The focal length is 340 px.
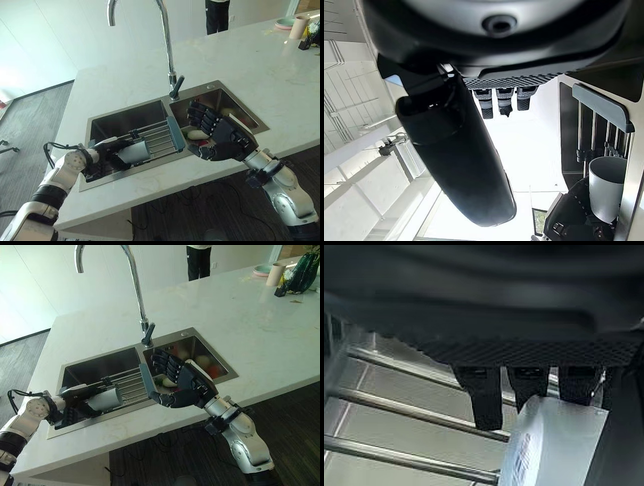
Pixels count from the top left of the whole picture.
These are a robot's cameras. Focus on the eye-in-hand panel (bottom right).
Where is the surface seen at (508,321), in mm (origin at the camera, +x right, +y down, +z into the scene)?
(5, -7, 63)

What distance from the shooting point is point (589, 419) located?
0.13 m

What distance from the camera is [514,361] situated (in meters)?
0.09

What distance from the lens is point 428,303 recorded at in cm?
6.2

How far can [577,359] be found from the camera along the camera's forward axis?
0.264 ft

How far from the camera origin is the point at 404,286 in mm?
60

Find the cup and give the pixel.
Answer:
[546, 484]

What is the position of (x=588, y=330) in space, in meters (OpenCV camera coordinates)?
(0.018, -0.006, 0.061)

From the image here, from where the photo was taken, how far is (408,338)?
2.89 inches

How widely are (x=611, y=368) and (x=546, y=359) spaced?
0.04 metres

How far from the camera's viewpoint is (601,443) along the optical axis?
6.8 centimetres

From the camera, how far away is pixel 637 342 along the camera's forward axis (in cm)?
7.1
